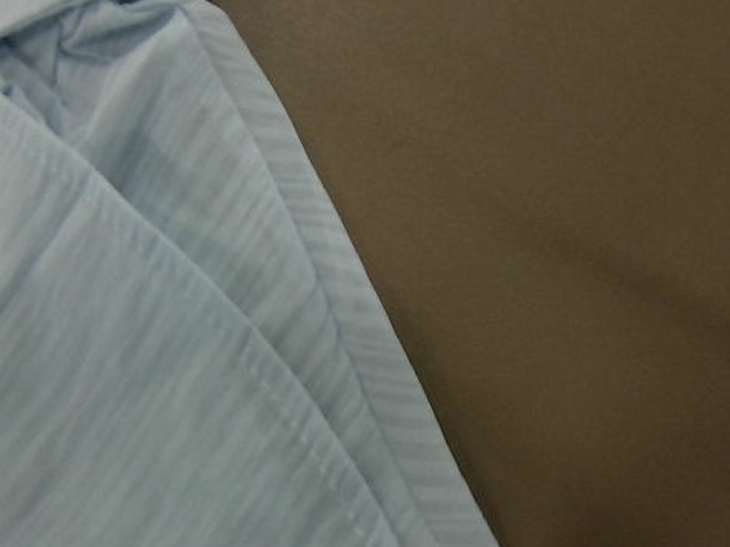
In this image, the depth of the point at [8, 444] is roughly 6.4 inches.
From the lens, the point at [676, 28] is about 6.0 inches away.
In camera coordinates, the point at [707, 510] has a depth of 5.6 inches.
Straight-line distance, the point at [676, 28] to the point at [686, 139]: 1.0 inches.
